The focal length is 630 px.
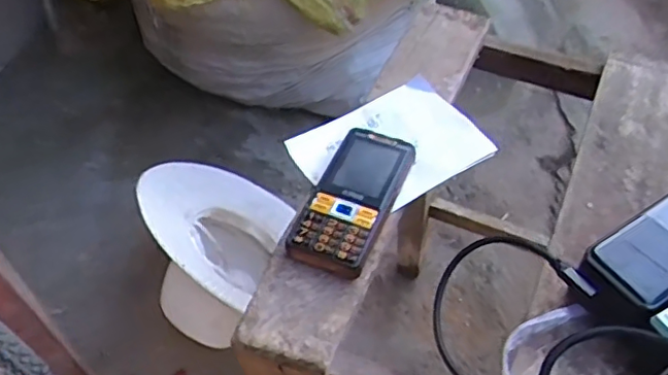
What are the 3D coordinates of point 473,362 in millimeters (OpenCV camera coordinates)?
(188, 235, 854)

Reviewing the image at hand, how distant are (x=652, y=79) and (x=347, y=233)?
299 mm

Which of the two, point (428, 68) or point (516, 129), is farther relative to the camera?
point (516, 129)

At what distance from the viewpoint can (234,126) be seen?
1174 millimetres

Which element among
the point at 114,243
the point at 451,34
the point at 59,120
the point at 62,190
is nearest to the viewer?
the point at 451,34

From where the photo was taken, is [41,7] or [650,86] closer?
[650,86]

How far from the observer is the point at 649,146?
491 mm

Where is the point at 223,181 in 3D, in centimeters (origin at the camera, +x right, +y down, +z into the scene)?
(-16.5, -0.8, 94.7)

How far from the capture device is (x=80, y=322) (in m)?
0.933

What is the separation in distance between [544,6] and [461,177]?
439 mm

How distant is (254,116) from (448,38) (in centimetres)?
64.0

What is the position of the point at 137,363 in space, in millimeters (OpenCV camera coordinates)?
(-270, 242, 874)

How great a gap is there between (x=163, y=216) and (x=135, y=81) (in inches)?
21.94

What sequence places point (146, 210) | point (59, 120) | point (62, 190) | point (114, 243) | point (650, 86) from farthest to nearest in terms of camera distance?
point (59, 120) → point (62, 190) → point (114, 243) → point (146, 210) → point (650, 86)

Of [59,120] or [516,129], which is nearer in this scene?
[516,129]

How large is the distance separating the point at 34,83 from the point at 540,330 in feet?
3.802

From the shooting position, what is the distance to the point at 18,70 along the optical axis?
128.3 cm

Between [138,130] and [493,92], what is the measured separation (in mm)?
638

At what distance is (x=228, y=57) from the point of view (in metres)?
1.022

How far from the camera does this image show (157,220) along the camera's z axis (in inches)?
29.18

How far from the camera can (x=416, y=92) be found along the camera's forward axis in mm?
554

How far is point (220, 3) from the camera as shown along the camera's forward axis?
903 mm

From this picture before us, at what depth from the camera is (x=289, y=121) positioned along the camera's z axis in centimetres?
116.2
